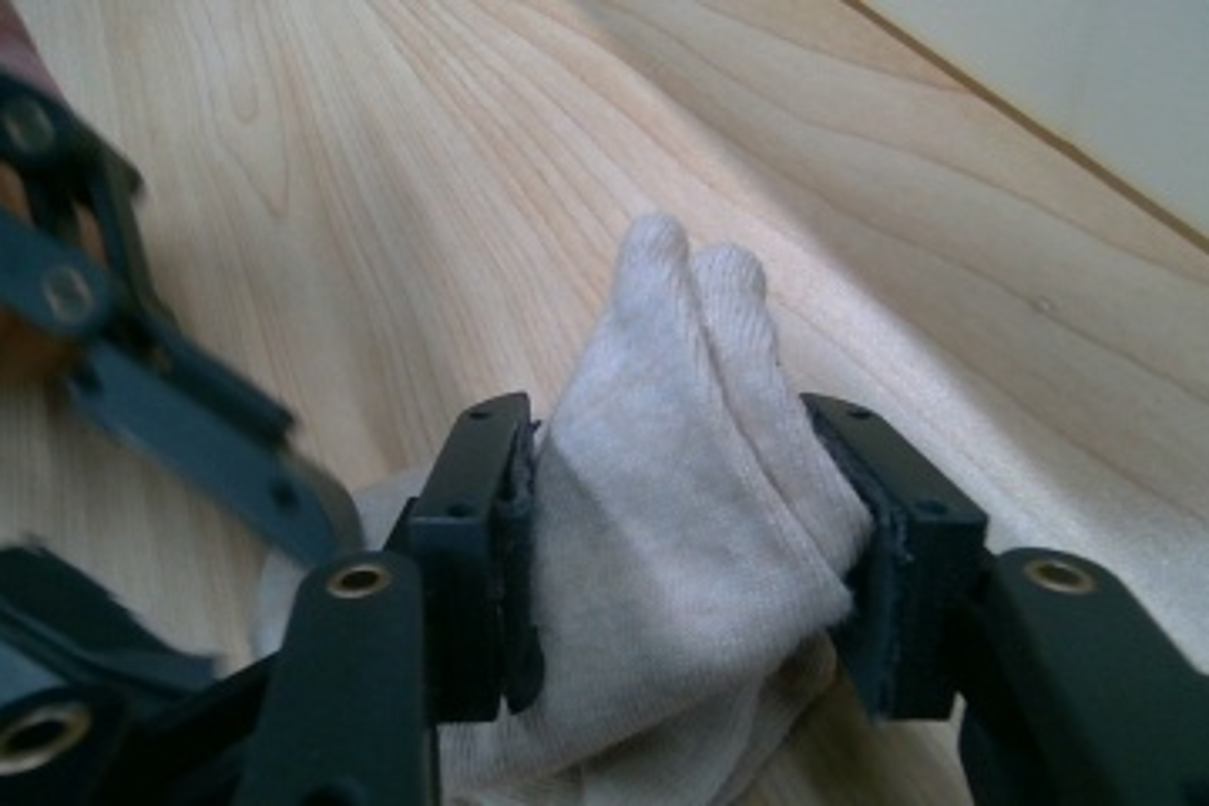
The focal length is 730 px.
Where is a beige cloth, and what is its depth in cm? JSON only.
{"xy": [703, 515], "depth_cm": 7.4}
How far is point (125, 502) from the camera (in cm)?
16.1
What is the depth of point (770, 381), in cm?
7.9
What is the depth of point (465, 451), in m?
0.081
